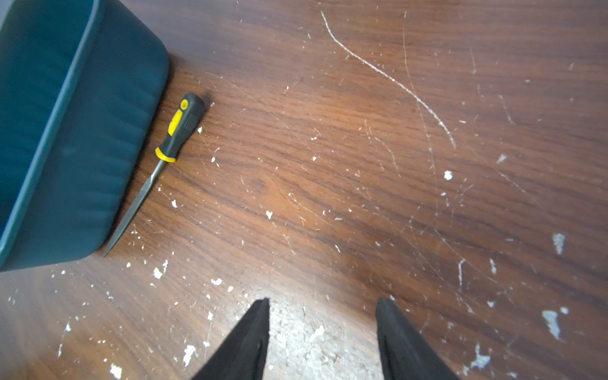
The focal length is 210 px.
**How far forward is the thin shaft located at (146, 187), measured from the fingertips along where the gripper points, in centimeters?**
The thin shaft located at (146, 187): 12.6 cm.

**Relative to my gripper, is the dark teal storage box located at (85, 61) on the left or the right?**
Easy: left.

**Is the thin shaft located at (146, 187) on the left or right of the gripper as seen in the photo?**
Confirmed: left.

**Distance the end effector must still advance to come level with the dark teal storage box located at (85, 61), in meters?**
0.118 m or so.

